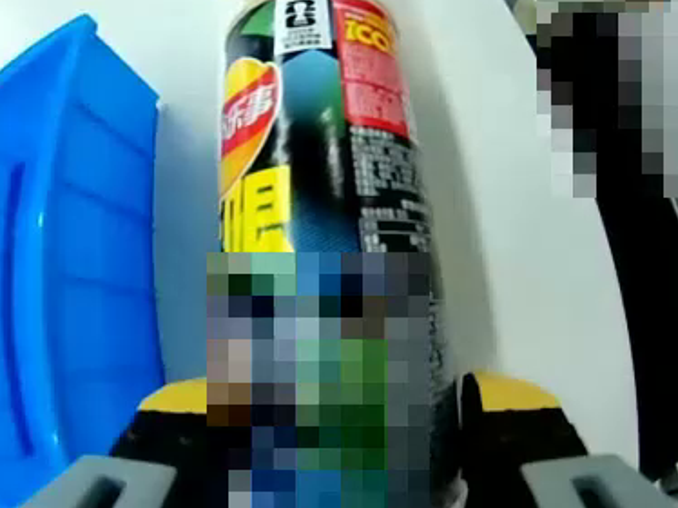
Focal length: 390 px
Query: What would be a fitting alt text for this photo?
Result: A robot gripper at a dark, colourful can on a white surface beside a blue plastic container.
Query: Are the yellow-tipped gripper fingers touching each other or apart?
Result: Apart
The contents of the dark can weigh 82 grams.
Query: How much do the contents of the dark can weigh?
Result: The contents of the dark can weigh 82 grams.
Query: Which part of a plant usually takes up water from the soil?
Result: The roots
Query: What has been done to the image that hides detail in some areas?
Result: Some areas have been pixelated into coarse blocks of colour.
Query: Checking: how far is point (497, 394) from my camera right now? Reply in plain English.
Result: It's 9.4 cm away.
Query: Okay, how far behind point (238, 479) does the white table at (501, 209) sit? Reply in plain English.
Result: The gap is 6.8 cm.
Query: Depth estimate for the chip can at (327, 209), please. Reply in plain English.
Result: The depth is 8.8 cm.
